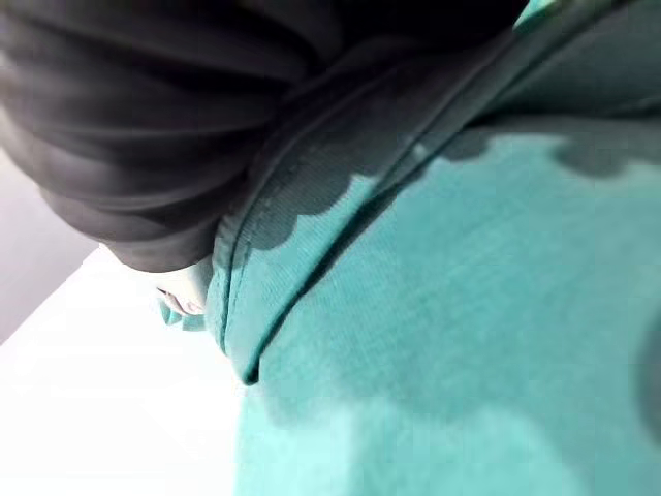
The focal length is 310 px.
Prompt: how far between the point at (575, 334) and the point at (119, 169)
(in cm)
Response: Around 8.4 cm.

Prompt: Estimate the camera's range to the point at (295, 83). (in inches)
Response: Roughly 2.6 in from the viewpoint.

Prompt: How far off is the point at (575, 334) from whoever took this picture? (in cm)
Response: I'd estimate 4.4 cm.

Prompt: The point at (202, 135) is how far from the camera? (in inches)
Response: I'd say 2.5 in.

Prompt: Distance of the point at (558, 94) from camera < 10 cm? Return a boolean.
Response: true

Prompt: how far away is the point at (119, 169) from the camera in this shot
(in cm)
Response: It's about 6.3 cm away.

